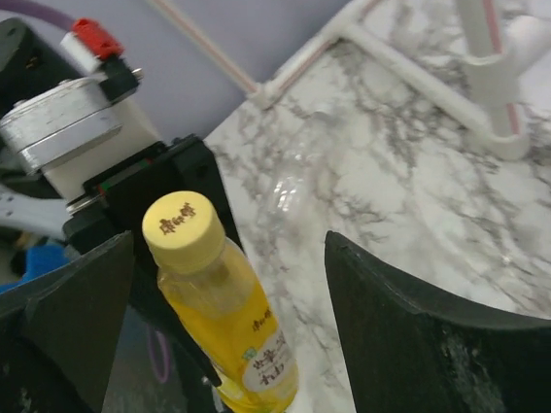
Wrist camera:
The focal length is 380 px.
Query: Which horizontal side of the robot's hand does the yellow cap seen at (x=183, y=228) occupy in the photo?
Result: left
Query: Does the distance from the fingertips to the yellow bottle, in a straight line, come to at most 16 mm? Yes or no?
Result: no
